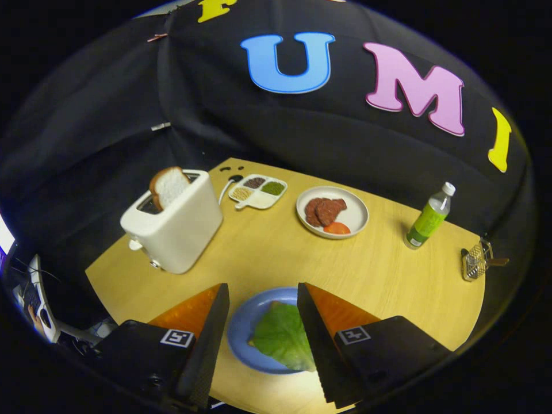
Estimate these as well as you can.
Input: Camera-to-bread slice near <168, 187> range, in inches? Number only.
Output: 12.4
Input: Is the toaster near <173, 230> more in the foreground than the surface at <350, 210>? True or false?
Output: True.
Input: Going by depth from the camera, is the leafy greens near <281, 336> the nearer one relative to the surface at <227, 86>? True or false?
Output: True.
Input: What is the depth value of the blue plate near <240, 328>, in inches? Number only.
Output: 9.6
Input: Given the surface at <233, 133> and the surface at <244, 84>, return the one farther from the camera.
Output: surface at <233, 133>
Input: Pick the farther one: the surface at <268, 162> or the surface at <223, 278>.
Output: surface at <268, 162>
